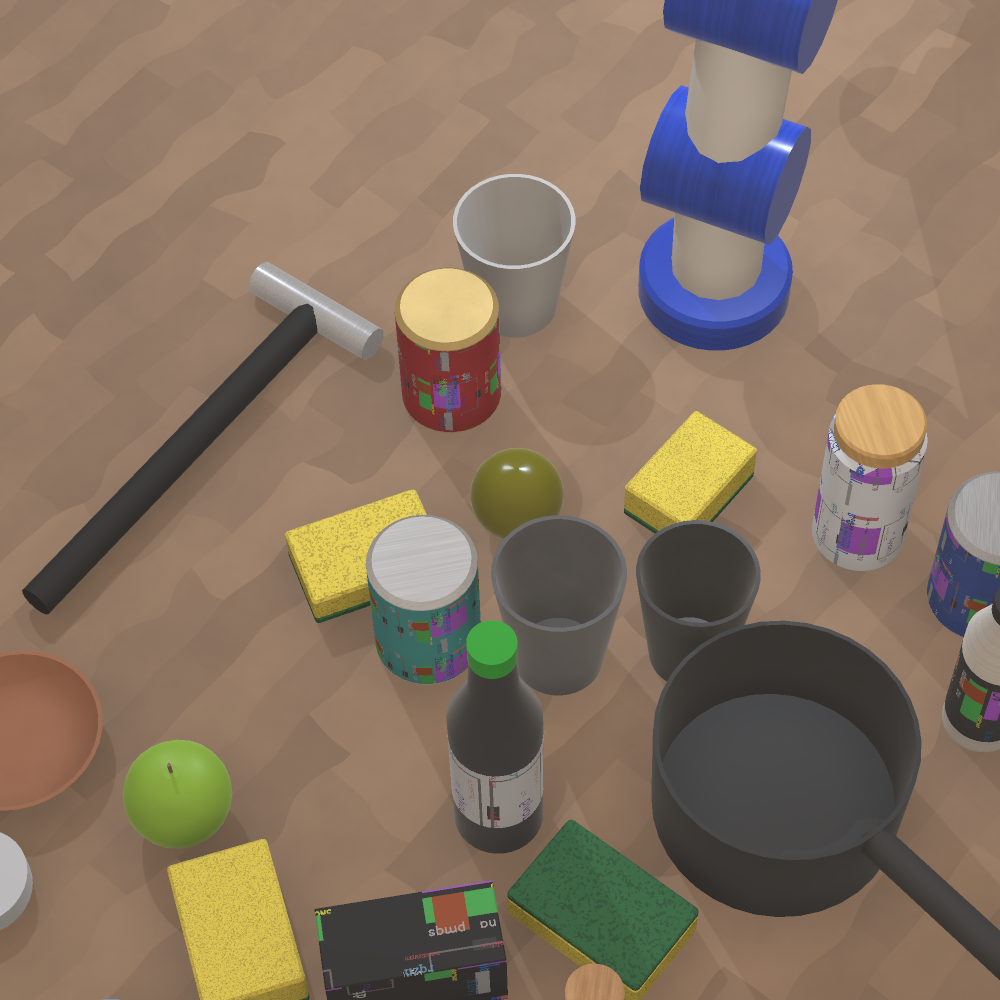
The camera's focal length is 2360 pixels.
<question>i need the depth for the pot located at (x=795, y=777)
1) 4.6 metres
2) 1.6 metres
3) 2.7 metres
4) 7.8 metres</question>
<answer>2) 1.6 metres</answer>
<question>Could you check if the cup located at (x=559, y=593) is closer to the camera than 3.2 metres?
1) Yes
2) No</question>
<answer>1) Yes</answer>
<question>What's the z-distance of the hammer located at (x=207, y=423) from the camera?
1) 0.8 metres
2) 0.4 metres
3) 1.7 metres</question>
<answer>3) 1.7 metres</answer>
<question>From where this photo was taken, how far away is the sponge located at (x=690, y=475)?
1) 3.5 metres
2) 7.1 metres
3) 0.8 metres
4) 1.7 metres</question>
<answer>4) 1.7 metres</answer>
<question>Compute the depth of the point at (x=646, y=437) in camera coordinates.
1) 1.7 metres
2) 0.9 metres</question>
<answer>1) 1.7 metres</answer>
<question>What is the Euclidean distance between the hammer located at (x=207, y=423) and the pot located at (x=795, y=777)?
1) 0.5 metres
2) 1.0 metres
3) 1.9 metres</question>
<answer>1) 0.5 metres</answer>
<question>Depth check: is the point at (x=84, y=223) in front of the point at (x=682, y=725) from the camera's point of view?
1) Yes
2) No</question>
<answer>2) No</answer>
<question>camera to the point at (x=618, y=758) distance pls
1) 2.4 metres
2) 1.0 metres
3) 1.6 metres</question>
<answer>3) 1.6 metres</answer>
